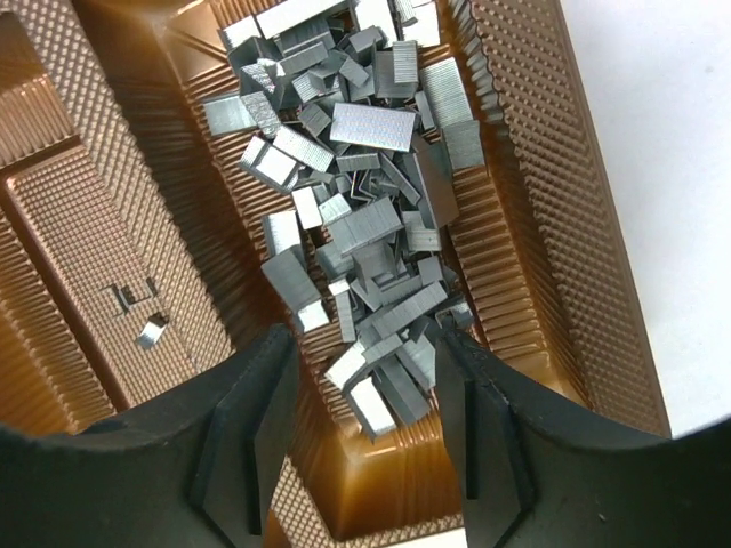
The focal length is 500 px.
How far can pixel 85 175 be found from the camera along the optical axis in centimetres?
18.8

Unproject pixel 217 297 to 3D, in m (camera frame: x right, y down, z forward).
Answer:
(-0.045, 0.007, 0.151)

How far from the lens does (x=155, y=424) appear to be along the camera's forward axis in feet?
0.242

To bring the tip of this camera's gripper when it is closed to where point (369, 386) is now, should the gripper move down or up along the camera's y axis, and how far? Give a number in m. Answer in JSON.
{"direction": "down", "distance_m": 0.026}

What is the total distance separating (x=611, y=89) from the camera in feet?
0.537

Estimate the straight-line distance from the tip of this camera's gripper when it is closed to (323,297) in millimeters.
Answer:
40

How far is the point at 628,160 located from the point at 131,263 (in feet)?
0.622

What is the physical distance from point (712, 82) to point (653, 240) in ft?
0.180

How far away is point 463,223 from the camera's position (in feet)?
0.575

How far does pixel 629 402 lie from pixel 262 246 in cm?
13.1

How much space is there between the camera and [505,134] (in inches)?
5.18

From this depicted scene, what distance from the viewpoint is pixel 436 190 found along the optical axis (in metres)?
0.163

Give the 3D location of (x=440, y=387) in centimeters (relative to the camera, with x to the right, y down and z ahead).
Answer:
(2.2, 3.3, 14.4)

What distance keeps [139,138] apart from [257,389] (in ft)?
0.268

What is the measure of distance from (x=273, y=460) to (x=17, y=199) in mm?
154

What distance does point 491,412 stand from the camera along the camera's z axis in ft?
0.274

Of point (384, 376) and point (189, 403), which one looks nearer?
point (189, 403)

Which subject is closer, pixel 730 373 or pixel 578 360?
pixel 578 360

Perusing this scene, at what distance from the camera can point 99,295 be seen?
0.203 metres

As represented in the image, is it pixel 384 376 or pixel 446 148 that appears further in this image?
pixel 384 376

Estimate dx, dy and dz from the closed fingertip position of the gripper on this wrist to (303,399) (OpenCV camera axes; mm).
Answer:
(-23, 28, 33)

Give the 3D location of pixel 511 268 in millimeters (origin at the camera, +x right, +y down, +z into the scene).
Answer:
(52, -2, 178)

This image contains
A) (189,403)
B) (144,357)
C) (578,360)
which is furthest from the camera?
(144,357)

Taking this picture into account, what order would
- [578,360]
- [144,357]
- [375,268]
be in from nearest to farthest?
[578,360] → [375,268] → [144,357]

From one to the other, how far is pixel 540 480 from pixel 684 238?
0.154 m

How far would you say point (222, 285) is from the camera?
15.5cm

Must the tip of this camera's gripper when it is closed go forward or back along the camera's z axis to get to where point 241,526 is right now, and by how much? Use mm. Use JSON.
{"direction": "back", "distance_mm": 59}
